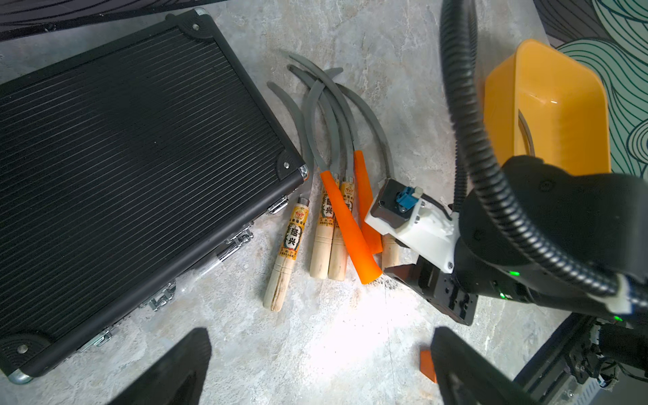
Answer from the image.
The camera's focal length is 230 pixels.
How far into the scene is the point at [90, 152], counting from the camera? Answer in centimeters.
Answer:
20.1 centimeters.
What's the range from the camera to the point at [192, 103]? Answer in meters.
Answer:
0.230 meters.
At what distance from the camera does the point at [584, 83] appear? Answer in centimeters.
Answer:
43.9 centimeters.
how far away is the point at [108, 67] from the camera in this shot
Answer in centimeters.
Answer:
21.1 centimeters.
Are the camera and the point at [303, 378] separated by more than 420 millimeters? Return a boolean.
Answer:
False
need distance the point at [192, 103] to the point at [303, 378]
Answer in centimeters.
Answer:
33.3 centimeters.
